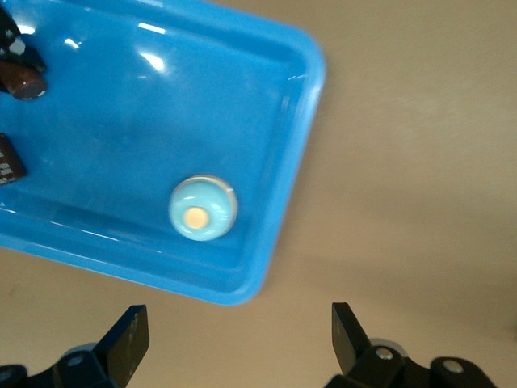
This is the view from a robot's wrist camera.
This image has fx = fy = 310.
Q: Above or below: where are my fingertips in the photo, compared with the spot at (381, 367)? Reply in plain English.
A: In the photo, the fingertips are above the spot at (381, 367).
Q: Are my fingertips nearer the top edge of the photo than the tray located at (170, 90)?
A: No.
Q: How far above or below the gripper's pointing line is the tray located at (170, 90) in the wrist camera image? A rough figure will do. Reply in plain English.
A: The tray is 14 cm up.
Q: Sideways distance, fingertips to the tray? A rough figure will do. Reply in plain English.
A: Roughly 7 cm left for the tray.
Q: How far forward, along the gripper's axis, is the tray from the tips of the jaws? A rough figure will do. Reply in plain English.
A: 15 cm more.
